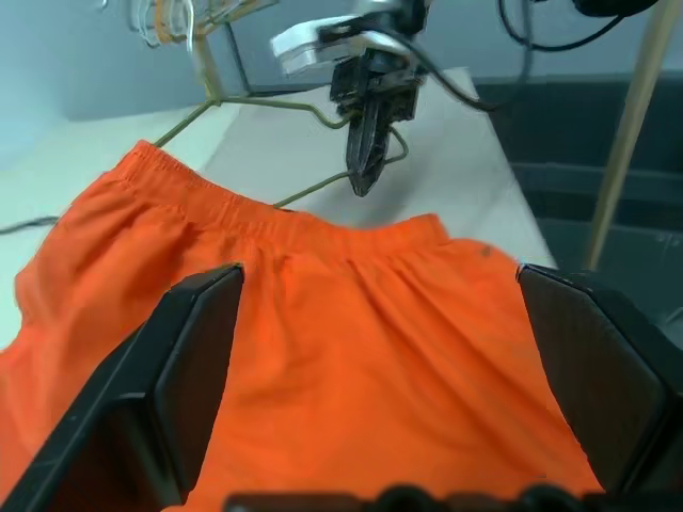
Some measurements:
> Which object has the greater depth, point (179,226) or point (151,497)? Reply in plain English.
Between point (151,497) and point (179,226), the one that lies farther from the camera is point (179,226).
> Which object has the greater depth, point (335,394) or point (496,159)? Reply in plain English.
Between point (496,159) and point (335,394), the one that lies farther from the camera is point (496,159).
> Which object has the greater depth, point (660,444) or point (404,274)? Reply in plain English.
Between point (404,274) and point (660,444), the one that lies farther from the camera is point (404,274).
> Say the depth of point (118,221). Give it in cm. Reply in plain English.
In camera coordinates, point (118,221) has a depth of 27 cm.
